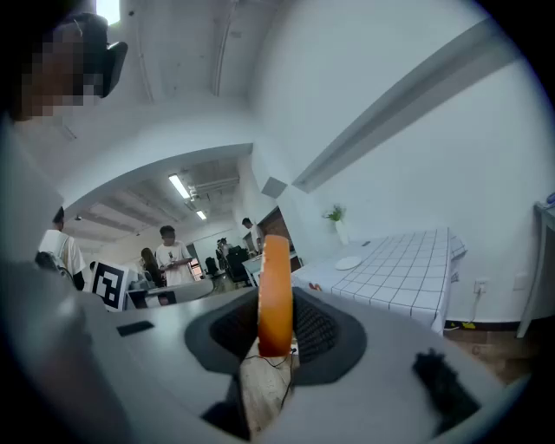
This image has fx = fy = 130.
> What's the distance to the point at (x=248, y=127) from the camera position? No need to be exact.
The depth at the point at (x=248, y=127) is 5ft.
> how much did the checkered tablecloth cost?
Can't tell its price from a photo.
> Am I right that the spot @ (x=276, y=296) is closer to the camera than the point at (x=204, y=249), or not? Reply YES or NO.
YES
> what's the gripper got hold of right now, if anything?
a long orange object
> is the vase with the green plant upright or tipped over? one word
upright
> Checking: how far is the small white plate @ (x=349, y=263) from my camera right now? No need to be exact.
Looking through the camera, the small white plate @ (x=349, y=263) is about 2ft away.
